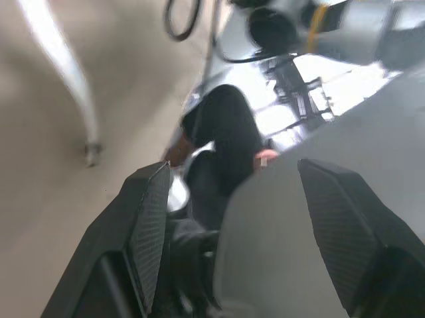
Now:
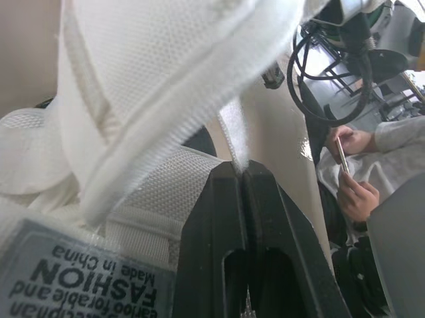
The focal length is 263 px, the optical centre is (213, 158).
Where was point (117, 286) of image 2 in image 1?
out of view
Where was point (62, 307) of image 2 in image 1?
out of view
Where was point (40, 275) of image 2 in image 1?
out of view
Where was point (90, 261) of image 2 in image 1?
out of view
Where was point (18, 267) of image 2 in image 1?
out of view
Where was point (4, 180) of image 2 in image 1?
out of view
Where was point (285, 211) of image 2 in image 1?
on the gripper
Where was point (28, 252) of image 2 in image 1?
out of view
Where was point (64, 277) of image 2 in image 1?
out of view
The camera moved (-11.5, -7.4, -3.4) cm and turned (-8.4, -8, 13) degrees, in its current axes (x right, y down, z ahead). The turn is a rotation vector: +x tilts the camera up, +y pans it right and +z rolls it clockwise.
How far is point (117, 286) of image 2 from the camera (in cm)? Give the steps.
Same point in image 1: out of view, so can't triangulate
Depth: about 7.1 cm
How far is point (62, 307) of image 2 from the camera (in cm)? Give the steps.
Same point in image 1: out of view, so can't triangulate
Depth: about 6.2 cm
